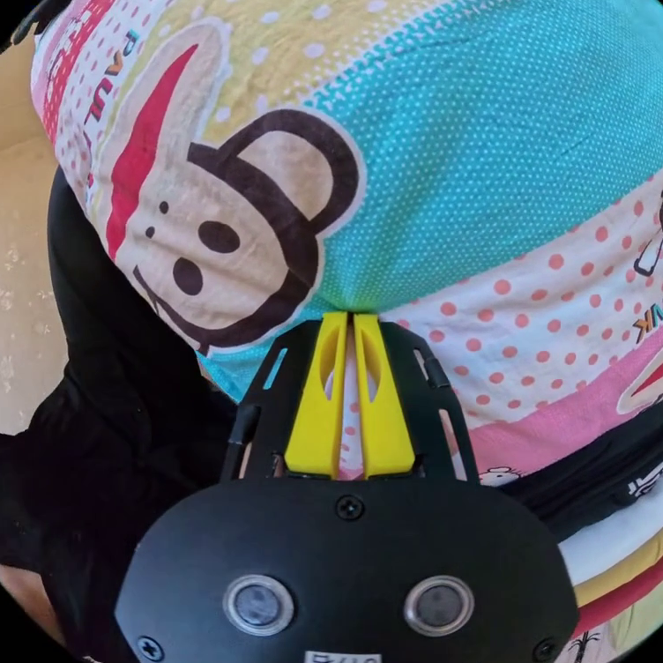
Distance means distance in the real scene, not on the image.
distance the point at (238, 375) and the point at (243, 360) Approximately 4 cm
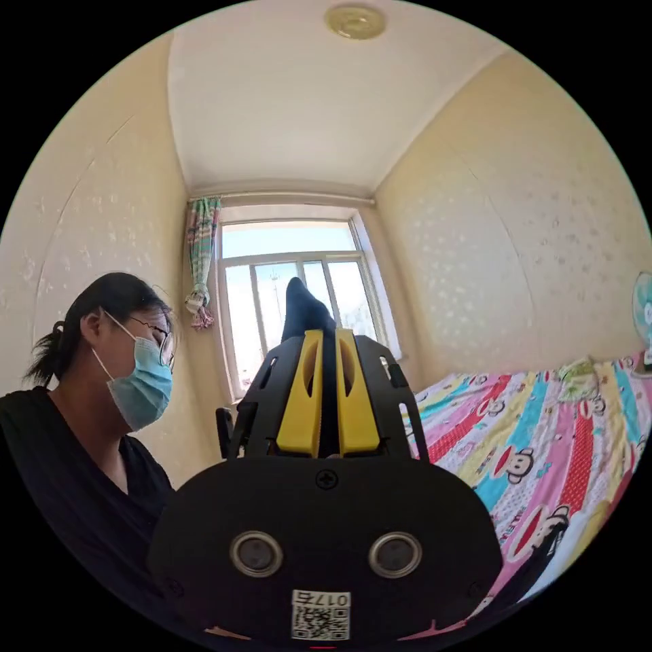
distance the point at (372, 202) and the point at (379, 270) Approximately 125 cm
